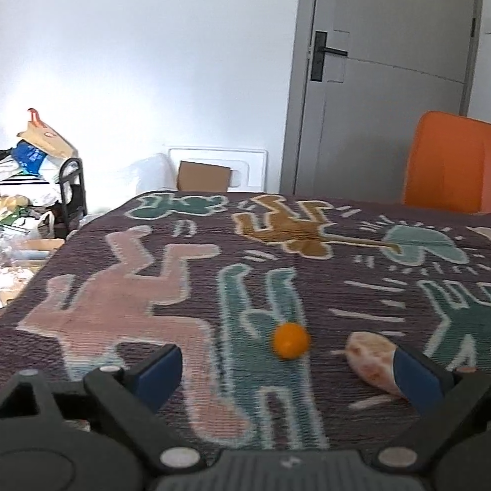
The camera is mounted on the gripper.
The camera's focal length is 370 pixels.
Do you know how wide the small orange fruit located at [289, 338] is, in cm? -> 2.6 cm
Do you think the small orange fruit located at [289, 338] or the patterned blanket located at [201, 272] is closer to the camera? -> the small orange fruit
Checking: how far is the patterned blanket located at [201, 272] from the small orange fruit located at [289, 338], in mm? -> 129 mm
